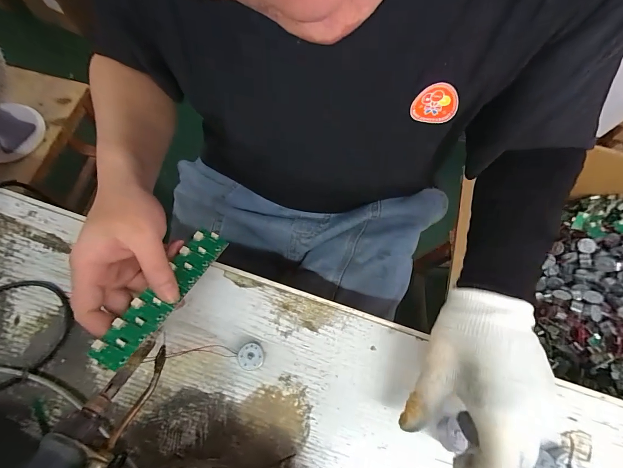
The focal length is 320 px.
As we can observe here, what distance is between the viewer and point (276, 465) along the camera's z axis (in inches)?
10.72

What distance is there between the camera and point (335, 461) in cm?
27.7

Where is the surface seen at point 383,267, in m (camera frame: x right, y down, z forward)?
(0.096, 0.045, 0.424)

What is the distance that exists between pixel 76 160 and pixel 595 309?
3.997ft

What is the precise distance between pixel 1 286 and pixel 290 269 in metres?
0.32

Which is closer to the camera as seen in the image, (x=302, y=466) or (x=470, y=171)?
(x=302, y=466)

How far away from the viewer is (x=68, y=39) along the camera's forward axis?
1.26m

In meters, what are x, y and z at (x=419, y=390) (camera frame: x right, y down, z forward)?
(0.087, 0.127, 0.258)

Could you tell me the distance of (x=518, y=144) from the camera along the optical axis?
0.969ft

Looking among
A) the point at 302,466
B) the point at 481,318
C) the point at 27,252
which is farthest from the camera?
the point at 27,252

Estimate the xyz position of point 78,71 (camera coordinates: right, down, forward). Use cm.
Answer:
(-89.0, -62.2, 121.7)

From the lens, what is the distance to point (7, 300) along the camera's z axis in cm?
29.6

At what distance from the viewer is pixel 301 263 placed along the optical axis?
0.48 meters

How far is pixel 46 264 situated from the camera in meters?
0.31

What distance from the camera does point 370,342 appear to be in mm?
312

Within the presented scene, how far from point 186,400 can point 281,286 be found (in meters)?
0.13

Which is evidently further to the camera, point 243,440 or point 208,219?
point 208,219

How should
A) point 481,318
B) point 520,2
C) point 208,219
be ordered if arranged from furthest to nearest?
point 208,219 > point 481,318 > point 520,2

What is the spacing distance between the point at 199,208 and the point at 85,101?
1.793 feet

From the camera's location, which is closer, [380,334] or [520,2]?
[520,2]

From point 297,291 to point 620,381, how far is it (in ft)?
1.43

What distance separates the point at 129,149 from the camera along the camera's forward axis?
0.30 m

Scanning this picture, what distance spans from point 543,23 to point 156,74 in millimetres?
355
